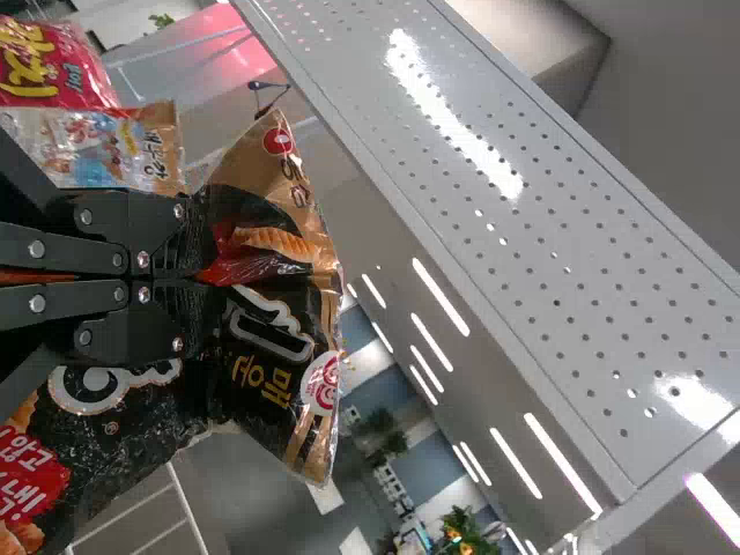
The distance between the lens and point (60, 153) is 350 mm.
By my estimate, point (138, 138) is 383 mm from the camera.
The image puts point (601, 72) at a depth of 1839 mm.
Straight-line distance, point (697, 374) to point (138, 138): 475 mm.
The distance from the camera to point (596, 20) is 1736 mm.
